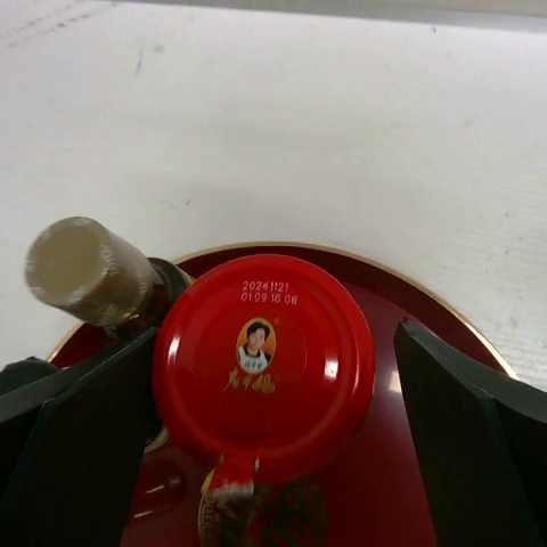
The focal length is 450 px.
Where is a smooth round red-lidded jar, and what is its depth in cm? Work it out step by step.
Pixel: (264, 364)
Endpoints: (162, 419), (364, 319)
Apparent size = √((364 − 162)² + (419 − 319)²) = 225 px
Real size ≈ 6.5 cm
Distance from the camera = focal length × real size ÷ apparent size = 450 × 6.5 ÷ 225 = 13.0 cm
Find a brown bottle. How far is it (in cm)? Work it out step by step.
Pixel: (84, 272)
Endpoints: (79, 318), (123, 240)
Apparent size = √((123 − 79)² + (318 − 240)²) = 90 px
Real size ≈ 2.6 cm
Distance from the camera = focal length × real size ÷ apparent size = 450 × 2.6 ÷ 90 = 13.0 cm
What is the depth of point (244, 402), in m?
0.125
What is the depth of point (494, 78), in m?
0.303
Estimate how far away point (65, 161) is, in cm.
33.6
